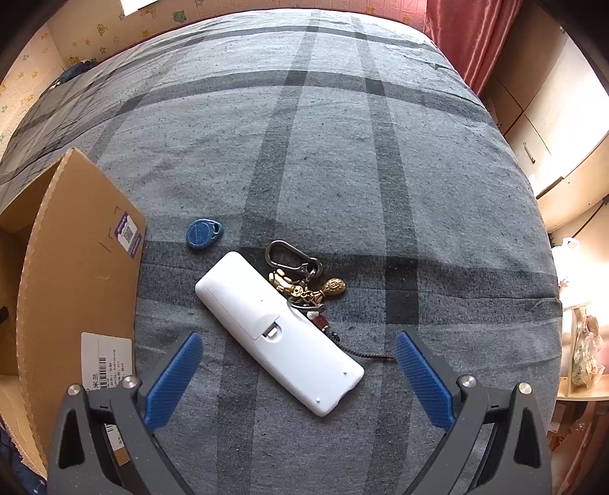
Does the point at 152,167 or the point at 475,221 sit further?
the point at 152,167

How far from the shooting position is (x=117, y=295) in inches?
5.51

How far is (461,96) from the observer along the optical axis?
0.259 m

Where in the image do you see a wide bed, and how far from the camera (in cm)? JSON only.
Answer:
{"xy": [343, 160], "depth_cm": 20.9}

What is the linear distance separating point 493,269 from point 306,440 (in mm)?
221

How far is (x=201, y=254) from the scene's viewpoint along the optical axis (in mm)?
182

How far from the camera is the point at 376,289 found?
17.2cm

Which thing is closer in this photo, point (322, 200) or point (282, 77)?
point (322, 200)

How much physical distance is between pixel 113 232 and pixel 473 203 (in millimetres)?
334

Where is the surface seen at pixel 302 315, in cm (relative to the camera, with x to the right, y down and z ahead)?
(0.2, 3.6, 16.2)

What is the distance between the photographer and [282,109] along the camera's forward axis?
23.8cm

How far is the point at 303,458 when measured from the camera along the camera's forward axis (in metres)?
0.129

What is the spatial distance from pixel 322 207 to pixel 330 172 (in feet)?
0.131

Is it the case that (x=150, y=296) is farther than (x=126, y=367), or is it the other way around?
(x=150, y=296)

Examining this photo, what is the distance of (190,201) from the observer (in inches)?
7.78

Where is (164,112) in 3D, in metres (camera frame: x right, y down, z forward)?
(-0.201, -0.225, 0.250)

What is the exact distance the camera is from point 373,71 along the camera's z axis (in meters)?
0.279

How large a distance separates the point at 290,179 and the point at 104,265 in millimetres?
172

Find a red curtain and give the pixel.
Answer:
(468, 38)
